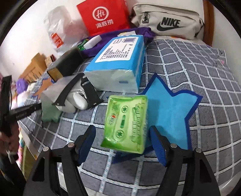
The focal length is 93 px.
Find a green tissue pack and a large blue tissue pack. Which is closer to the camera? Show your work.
Green tissue pack: pixel (125, 123), depth ≈ 10.5 cm
Large blue tissue pack: pixel (118, 63), depth ≈ 13.1 cm
Comparison: 10.5 < 13.1
Closer to the camera: green tissue pack
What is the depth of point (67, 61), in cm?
23.3
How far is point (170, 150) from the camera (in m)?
0.066
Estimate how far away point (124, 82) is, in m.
0.145
